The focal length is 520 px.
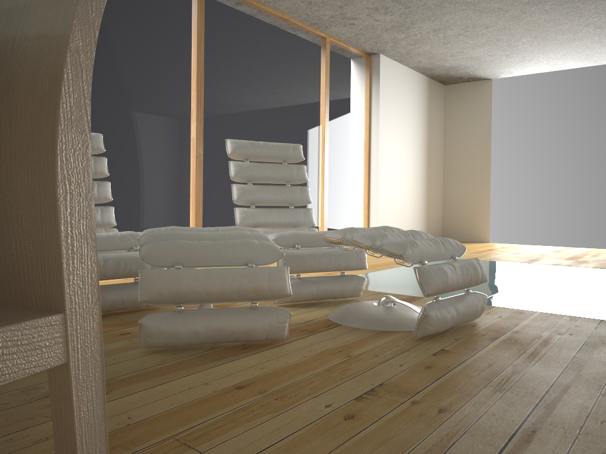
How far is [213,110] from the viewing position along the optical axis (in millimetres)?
4544

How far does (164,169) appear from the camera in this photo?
4.13m

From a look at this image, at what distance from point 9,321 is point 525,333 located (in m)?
2.21

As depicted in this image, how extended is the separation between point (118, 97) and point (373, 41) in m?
3.34

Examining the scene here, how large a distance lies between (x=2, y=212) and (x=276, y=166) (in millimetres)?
2981

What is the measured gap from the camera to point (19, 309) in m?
0.52

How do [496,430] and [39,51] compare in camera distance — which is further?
[496,430]

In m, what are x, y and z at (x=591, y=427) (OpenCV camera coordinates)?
(0.72, 0.54, 1.30)

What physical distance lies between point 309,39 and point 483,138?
3.56 metres

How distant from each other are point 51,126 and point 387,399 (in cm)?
124

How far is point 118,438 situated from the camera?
1.21m

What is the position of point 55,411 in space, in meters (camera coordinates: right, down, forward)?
(-0.25, 0.20, 0.53)

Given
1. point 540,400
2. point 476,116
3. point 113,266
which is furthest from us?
point 476,116

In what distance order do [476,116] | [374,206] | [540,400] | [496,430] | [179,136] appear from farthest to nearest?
[476,116] > [374,206] > [179,136] > [540,400] > [496,430]

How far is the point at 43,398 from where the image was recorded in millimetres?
1445

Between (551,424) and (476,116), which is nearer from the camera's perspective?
(551,424)

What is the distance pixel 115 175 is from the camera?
378cm

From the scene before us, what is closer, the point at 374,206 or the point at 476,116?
the point at 374,206

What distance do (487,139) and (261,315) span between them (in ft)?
22.1

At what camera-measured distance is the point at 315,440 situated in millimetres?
1212

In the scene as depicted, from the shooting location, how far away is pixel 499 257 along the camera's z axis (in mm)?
5635

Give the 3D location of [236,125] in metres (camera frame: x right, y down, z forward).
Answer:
(-0.61, -0.79, 4.77)

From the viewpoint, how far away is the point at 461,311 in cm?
226
